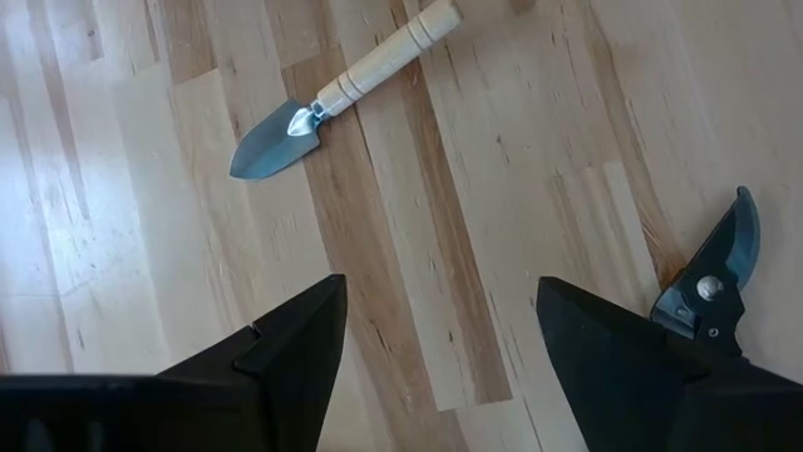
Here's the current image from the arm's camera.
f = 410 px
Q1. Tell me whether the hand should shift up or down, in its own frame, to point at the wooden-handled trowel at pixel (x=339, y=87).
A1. up

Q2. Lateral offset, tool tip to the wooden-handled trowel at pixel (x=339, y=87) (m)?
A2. left by 0.049

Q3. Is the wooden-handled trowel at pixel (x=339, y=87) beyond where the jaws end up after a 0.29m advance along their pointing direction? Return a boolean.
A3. false

